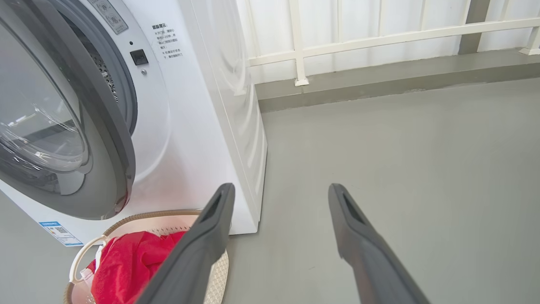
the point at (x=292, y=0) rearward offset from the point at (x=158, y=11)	79.6cm
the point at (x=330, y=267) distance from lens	52.6cm
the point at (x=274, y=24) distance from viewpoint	126.1cm
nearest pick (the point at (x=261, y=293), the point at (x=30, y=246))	the point at (x=261, y=293)
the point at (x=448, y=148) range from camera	80.6cm
